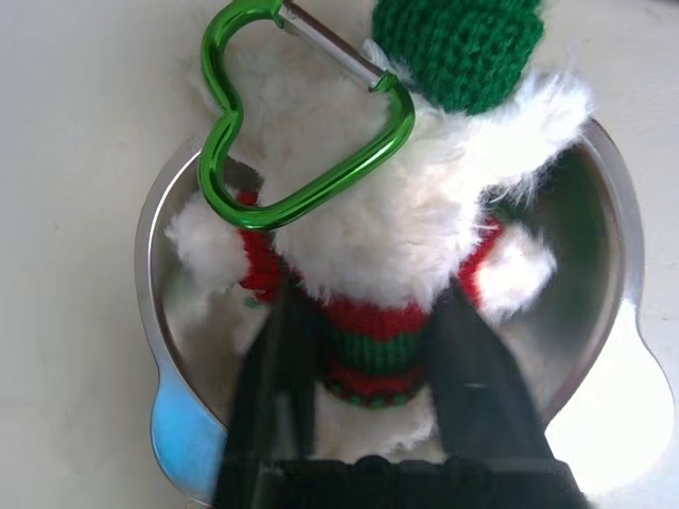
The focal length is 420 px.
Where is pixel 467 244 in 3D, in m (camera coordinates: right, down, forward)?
(0.025, -0.002, 0.079)

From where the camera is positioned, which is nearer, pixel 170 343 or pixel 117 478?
pixel 170 343

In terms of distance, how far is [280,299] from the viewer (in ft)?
0.265

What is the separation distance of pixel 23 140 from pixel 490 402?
21.6 cm

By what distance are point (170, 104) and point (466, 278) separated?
0.480 feet

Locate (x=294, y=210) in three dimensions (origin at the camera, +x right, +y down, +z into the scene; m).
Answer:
(-0.007, -0.007, 0.073)

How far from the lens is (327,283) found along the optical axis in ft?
0.261

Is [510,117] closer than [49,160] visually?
Yes

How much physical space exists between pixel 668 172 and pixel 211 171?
5.37 inches

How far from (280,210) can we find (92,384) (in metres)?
0.150

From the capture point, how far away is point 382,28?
0.072 m

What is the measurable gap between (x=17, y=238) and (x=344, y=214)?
181mm

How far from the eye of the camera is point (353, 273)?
0.076m

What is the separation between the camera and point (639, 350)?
0.382 ft

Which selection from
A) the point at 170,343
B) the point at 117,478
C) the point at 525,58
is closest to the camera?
the point at 525,58

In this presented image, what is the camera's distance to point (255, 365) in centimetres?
7.1

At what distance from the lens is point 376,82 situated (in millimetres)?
70

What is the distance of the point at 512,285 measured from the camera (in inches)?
3.72

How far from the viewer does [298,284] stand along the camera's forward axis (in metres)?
0.084

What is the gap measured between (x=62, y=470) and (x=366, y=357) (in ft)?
0.545

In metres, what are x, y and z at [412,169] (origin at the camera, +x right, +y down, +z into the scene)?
(0.013, -0.014, 0.072)

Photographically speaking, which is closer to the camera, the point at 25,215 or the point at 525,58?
the point at 525,58

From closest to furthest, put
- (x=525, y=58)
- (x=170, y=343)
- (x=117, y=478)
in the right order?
(x=525, y=58), (x=170, y=343), (x=117, y=478)
